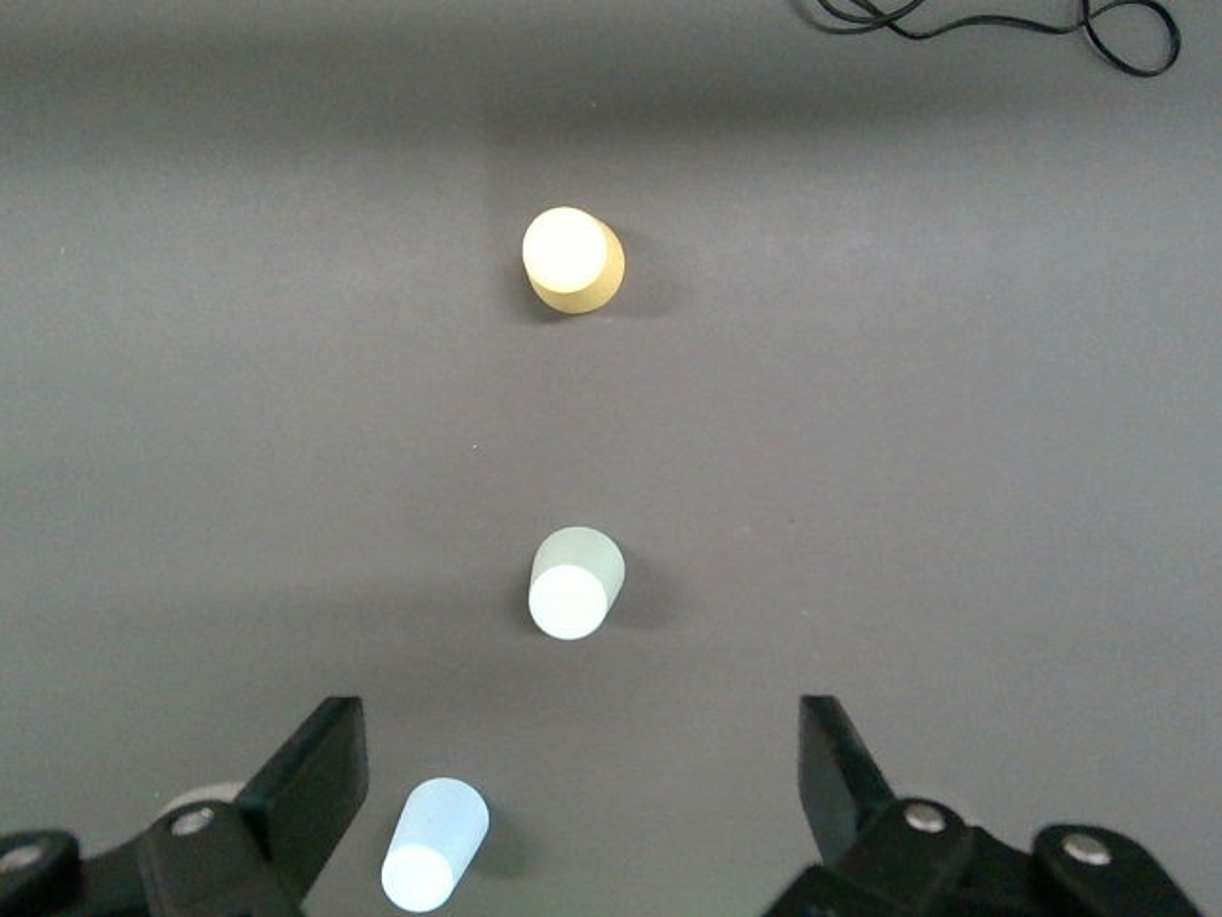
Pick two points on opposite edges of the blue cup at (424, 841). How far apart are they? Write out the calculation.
True span ~ 6.6 cm
Edge pixels: (395, 827), (469, 863)
Span in the image = sqrt((469 - 395)**2 + (863 - 827)**2) = 82 px
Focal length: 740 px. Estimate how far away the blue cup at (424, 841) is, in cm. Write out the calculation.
Distance = focal length * true span / span in the image = 740 * 6.6 / 82 = 59.6 cm
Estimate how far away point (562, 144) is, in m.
0.568
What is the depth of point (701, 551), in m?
0.608
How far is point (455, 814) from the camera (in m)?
0.613
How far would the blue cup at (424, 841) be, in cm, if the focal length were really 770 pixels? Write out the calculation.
Distance = focal length * true span / span in the image = 770 * 6.6 / 82 = 62.0 cm
